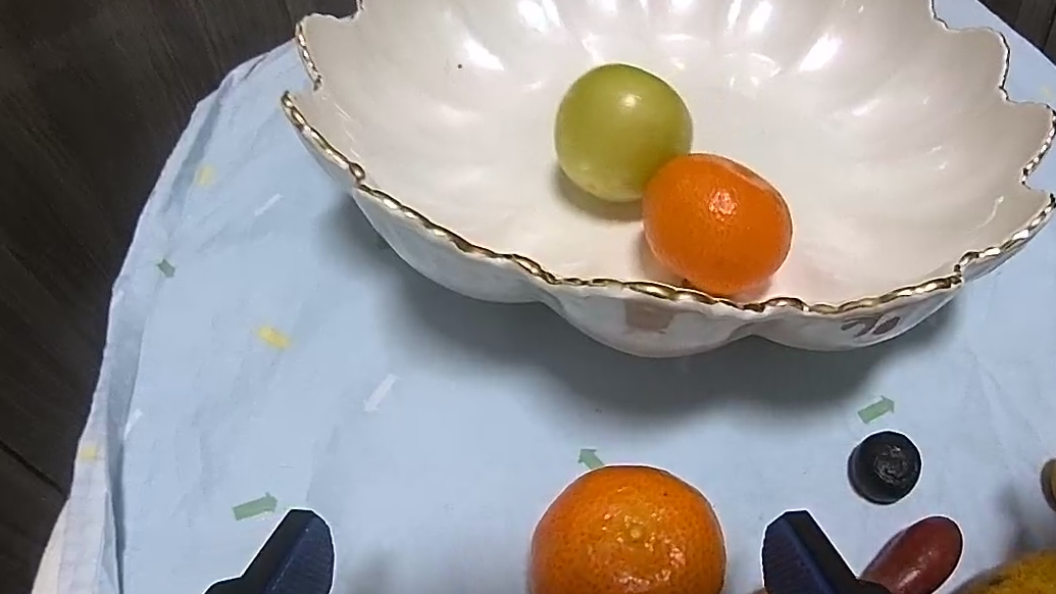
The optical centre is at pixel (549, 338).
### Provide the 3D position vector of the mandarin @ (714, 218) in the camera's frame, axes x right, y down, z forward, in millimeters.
(47, -36, 167)

